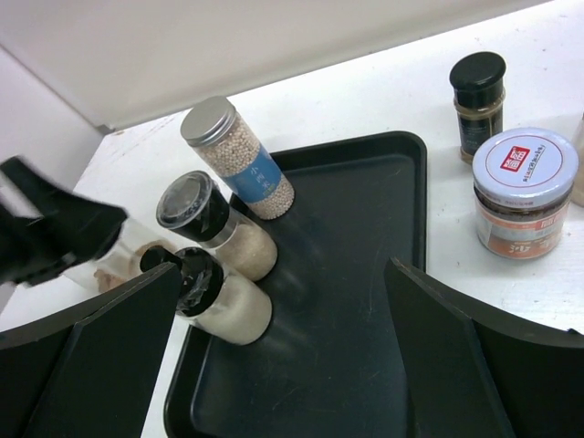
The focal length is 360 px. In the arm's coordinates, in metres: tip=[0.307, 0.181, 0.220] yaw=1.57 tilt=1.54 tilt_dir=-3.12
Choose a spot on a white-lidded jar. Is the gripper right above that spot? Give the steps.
White-lidded jar: pixel (526, 166)
Spot straight below the gripper: (397, 379)
Error right in the picture ≈ 0.128 m
Error up in the picture ≈ 0.097 m
Picture right, in the arm's axes = (cos(yaw), sin(yaw)) = (cos(1.57), sin(1.57)) = (0.001, 1.000)
Picture up, in the arm's axes = (-sin(yaw), cos(yaw)) = (-1.000, 0.001)
Move = error right × picture right + error up × picture up = 0.128 × (0.001, 1.000) + 0.097 × (-1.000, 0.001) = (-0.097, 0.128) m
Target = tip + move = (0.307, 0.181) + (-0.097, 0.128) = (0.210, 0.309) m
Length of the move = √((-0.097)² + 0.128²) = 0.161 m
Lined up (within 0.02 m)? 0.161 ≥ 0.02, so no
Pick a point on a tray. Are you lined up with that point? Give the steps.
Tray: pixel (323, 374)
Spot straight below the gripper: (397, 379)
Error right in the picture ≈ -0.064 m
Error up in the picture ≈ 0.012 m
Picture right, in the arm's axes = (cos(yaw), sin(yaw)) = (cos(1.57), sin(1.57)) = (0.001, 1.000)
Picture up, in the arm's axes = (-sin(yaw), cos(yaw)) = (-1.000, 0.001)
Move = error right × picture right + error up × picture up = -0.064 × (0.001, 1.000) + 0.012 × (-1.000, 0.001) = (-0.012, -0.064) m
Target = tip + move = (0.307, 0.181) + (-0.012, -0.064) = (0.295, 0.117) m
Length of the move = √((-0.012)² + (-0.064)²) = 0.065 m
Lined up (within 0.02 m)? 0.065 ≥ 0.02, so no
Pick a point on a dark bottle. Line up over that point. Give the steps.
Dark bottle: pixel (477, 75)
Spot straight below the gripper: (397, 379)
Error right in the picture ≈ 0.127 m
Error up in the picture ≈ 0.190 m
Picture right, in the arm's axes = (cos(yaw), sin(yaw)) = (cos(1.57), sin(1.57)) = (0.001, 1.000)
Picture up, in the arm's axes = (-sin(yaw), cos(yaw)) = (-1.000, 0.001)
Move = error right × picture right + error up × picture up = 0.127 × (0.001, 1.000) + 0.190 × (-1.000, 0.001) = (-0.190, 0.127) m
Target = tip + move = (0.307, 0.181) + (-0.190, 0.127) = (0.117, 0.308) m
Length of the move = √((-0.190)² + 0.127²) = 0.229 m
Lined up before moving (within 0.02 m)? 0.229 ≥ 0.02, so no
